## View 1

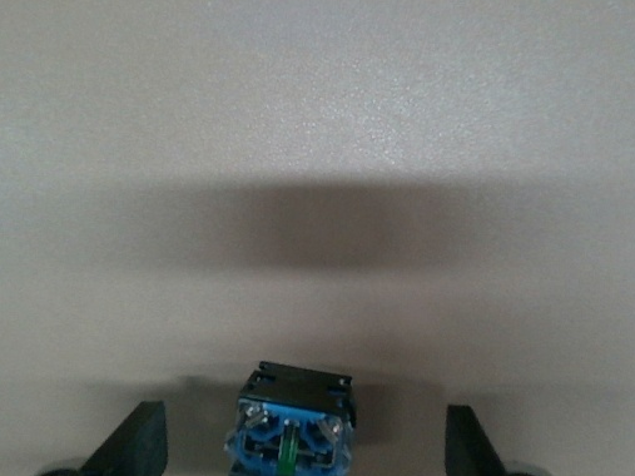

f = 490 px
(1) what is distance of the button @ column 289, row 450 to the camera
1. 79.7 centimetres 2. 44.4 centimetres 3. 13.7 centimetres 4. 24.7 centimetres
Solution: 3
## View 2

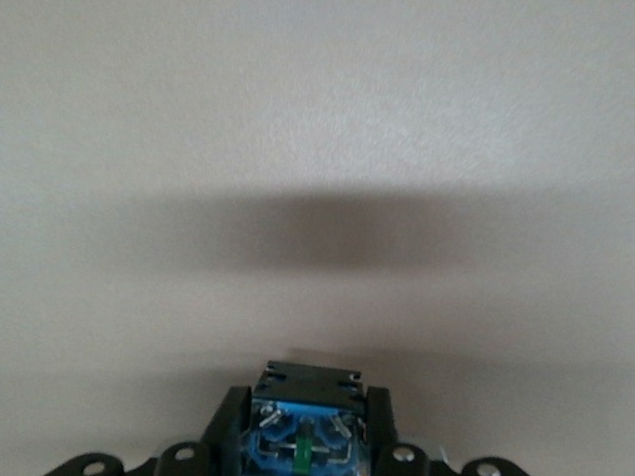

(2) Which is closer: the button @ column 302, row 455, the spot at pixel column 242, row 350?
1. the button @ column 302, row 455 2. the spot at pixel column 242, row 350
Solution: 1
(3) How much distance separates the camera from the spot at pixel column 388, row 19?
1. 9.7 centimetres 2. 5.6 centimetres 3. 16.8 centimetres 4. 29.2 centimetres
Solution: 3
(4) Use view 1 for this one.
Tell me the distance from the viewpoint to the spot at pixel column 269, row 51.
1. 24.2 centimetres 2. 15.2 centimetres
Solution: 2
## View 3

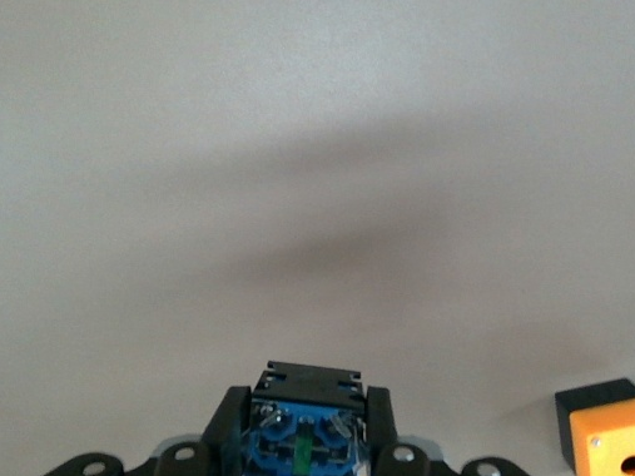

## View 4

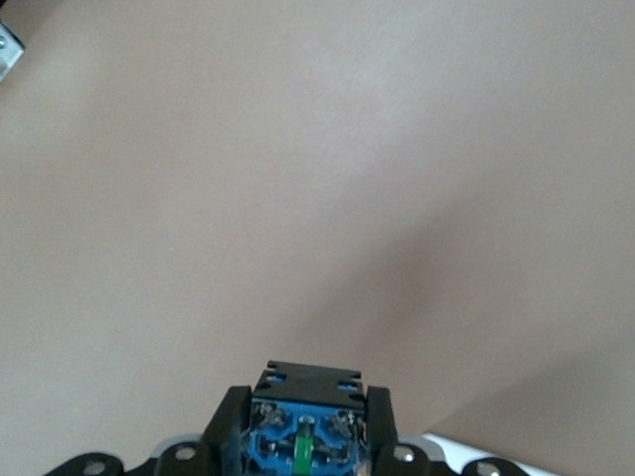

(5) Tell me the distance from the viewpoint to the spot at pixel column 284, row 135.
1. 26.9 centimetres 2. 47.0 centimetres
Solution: 2
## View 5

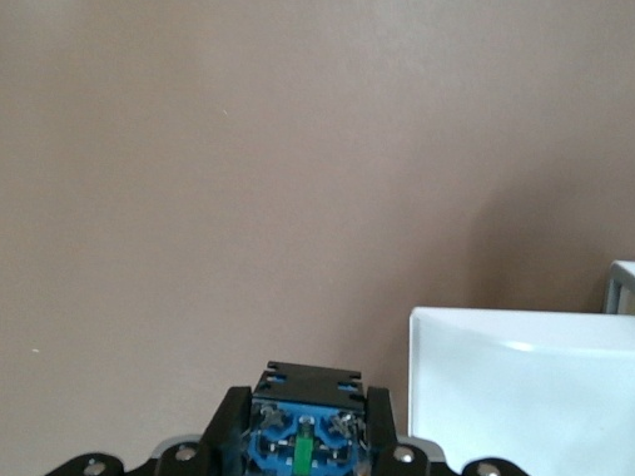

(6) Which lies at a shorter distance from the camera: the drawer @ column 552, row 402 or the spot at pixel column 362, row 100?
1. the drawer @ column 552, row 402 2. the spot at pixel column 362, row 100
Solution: 1
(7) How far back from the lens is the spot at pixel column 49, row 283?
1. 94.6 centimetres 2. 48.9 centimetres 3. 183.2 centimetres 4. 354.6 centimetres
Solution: 2
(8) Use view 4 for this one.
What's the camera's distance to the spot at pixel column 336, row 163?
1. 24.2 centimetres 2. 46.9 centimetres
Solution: 2
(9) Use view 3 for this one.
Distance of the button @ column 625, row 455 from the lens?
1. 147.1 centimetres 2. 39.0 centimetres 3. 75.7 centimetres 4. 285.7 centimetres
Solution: 2
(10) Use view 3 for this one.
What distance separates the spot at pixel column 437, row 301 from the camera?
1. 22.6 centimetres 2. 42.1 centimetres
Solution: 2
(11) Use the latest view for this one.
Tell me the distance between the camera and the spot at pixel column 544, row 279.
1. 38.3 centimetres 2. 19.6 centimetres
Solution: 1
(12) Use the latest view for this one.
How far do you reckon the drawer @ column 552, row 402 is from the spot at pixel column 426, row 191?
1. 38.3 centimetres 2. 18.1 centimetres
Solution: 2
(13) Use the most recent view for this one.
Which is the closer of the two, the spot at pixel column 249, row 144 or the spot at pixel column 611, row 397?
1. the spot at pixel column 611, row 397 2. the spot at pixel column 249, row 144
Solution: 1
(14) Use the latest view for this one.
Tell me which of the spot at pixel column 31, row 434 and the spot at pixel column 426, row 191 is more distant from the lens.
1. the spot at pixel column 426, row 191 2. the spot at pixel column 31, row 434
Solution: 2
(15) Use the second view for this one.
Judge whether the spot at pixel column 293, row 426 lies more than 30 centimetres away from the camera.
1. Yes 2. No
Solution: 2
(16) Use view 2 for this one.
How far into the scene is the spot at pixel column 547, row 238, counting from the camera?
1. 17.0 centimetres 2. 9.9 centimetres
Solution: 1
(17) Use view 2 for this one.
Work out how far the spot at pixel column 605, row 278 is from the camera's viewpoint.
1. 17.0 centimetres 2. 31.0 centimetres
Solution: 1
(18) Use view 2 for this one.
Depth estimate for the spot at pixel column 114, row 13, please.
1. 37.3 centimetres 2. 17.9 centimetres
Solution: 2
